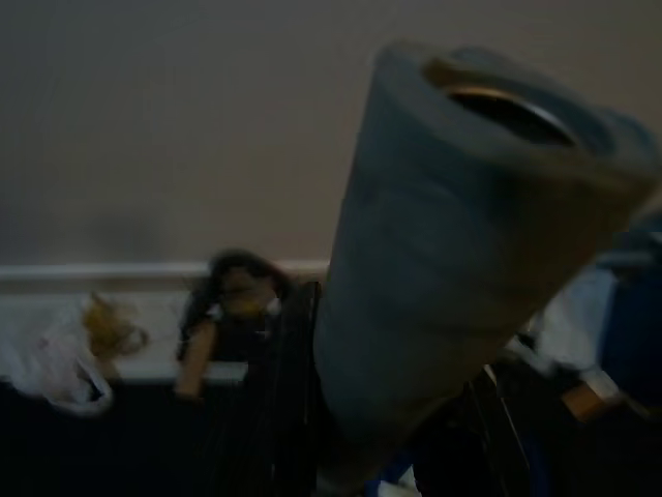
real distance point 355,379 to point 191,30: 13 inches
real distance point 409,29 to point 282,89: 5 inches
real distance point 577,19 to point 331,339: 15 inches
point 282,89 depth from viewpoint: 15 inches
